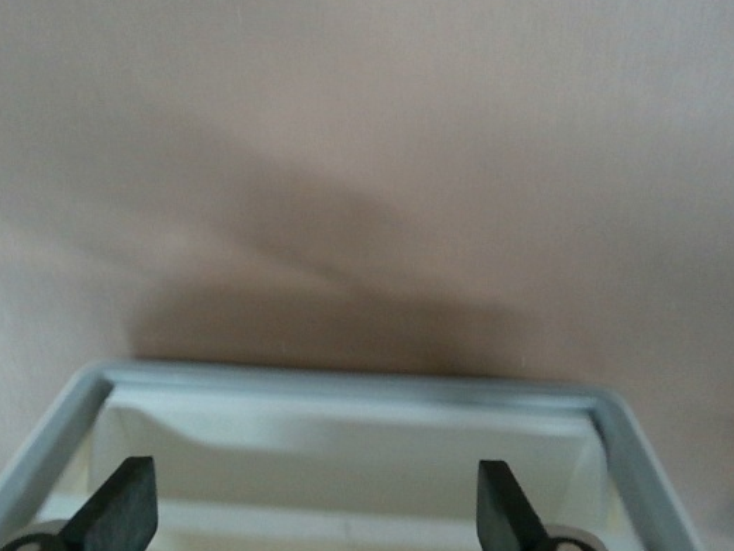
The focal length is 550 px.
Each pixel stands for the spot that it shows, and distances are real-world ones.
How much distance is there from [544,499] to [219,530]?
0.595ft

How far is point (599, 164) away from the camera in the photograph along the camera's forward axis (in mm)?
225

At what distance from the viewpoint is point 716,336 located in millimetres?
263

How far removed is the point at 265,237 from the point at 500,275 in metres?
0.111

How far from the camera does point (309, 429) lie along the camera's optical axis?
0.291 metres

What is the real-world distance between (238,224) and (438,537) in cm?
16.0

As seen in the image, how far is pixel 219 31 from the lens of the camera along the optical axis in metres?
0.210

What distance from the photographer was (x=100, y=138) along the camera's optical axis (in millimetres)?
236

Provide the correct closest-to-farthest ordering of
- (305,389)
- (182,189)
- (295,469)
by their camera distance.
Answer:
(182,189) < (305,389) < (295,469)

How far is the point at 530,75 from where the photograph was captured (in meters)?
0.210

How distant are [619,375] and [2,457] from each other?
38.8cm

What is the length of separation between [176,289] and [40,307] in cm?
8.2

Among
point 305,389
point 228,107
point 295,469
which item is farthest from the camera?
point 295,469

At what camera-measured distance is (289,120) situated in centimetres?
22.6

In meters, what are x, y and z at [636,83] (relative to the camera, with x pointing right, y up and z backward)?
(0.101, 0.072, -0.208)

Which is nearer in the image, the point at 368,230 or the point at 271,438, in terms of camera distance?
the point at 368,230

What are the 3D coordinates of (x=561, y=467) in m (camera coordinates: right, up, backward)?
(0.102, -0.101, -0.288)

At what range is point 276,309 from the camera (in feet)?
0.905

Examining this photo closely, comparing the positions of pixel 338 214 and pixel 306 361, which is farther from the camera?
pixel 306 361

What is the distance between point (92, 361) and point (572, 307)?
0.853 ft

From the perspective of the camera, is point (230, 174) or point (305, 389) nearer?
point (230, 174)

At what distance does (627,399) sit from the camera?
288 millimetres

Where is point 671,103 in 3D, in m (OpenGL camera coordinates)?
(0.116, 0.066, -0.211)
